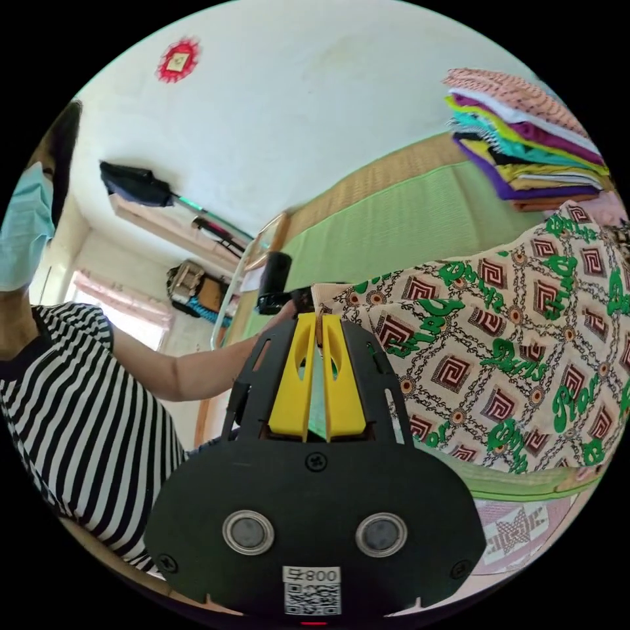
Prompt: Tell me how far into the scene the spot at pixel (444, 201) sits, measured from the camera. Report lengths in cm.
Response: 32.9 centimetres

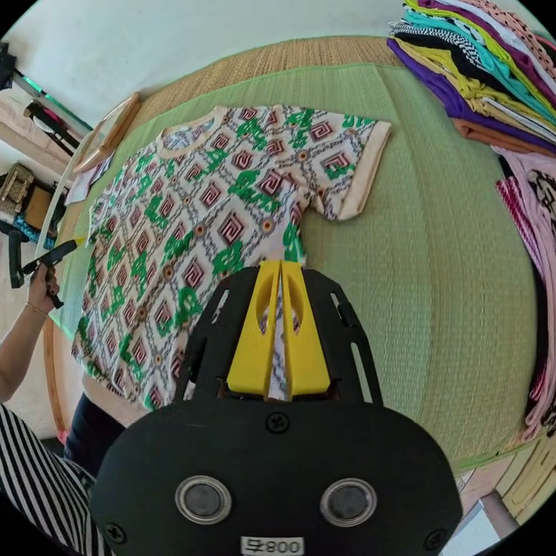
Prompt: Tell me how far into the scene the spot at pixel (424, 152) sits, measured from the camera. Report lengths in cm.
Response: 19.7 centimetres

